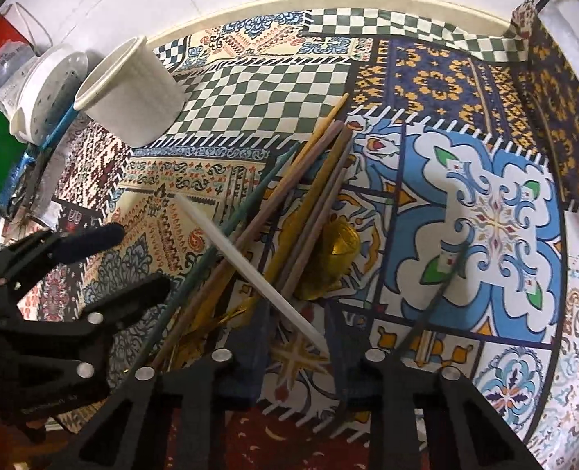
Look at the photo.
Find the distance between the spot at x=221, y=431 and the camera. Use a full sentence.
Answer:
The spot at x=221, y=431 lies at roughly 5.2 centimeters from the camera.
Now find how far the spot at x=221, y=431 is from the spot at x=393, y=42. Use a full sentence.
Answer:
Taking depth into account, the spot at x=393, y=42 and the spot at x=221, y=431 are 30.7 centimeters apart.
What's the distance to the spot at x=259, y=353 from the camera position? Use a full sentence.
Answer:
The distance between the camera and the spot at x=259, y=353 comes out to 7.8 centimeters.
how far away is the spot at x=259, y=353 from the white stick at x=240, y=258
Use a full sentence.
Answer:
A string stretched from the white stick at x=240, y=258 to the spot at x=259, y=353 would measure 5.8 centimeters.
